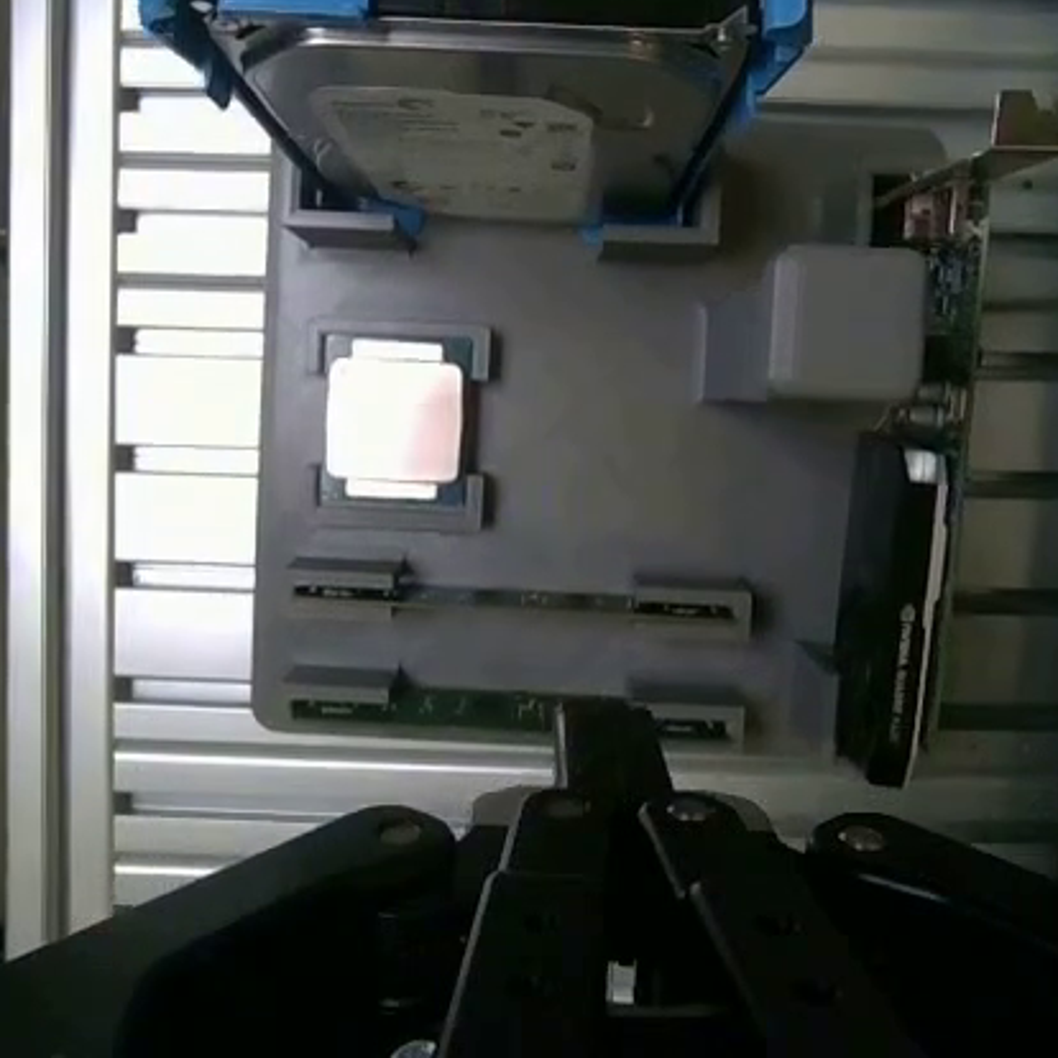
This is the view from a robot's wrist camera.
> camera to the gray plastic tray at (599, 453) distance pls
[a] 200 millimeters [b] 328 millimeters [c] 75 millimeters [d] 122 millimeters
b
